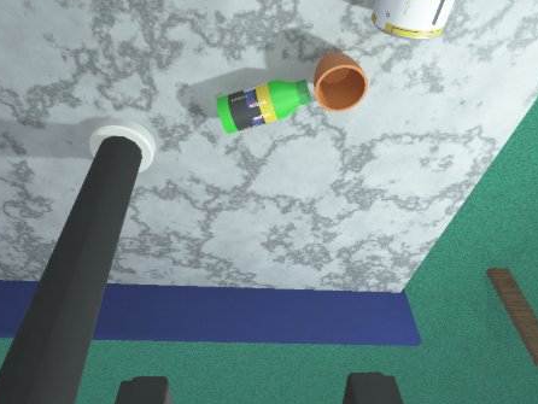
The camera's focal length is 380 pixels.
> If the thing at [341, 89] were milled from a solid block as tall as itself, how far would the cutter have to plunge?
1.9 inches
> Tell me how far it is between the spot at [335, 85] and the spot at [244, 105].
4.8 inches
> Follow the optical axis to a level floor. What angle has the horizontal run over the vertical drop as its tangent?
47°
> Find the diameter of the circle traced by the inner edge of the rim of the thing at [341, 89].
2.2 inches
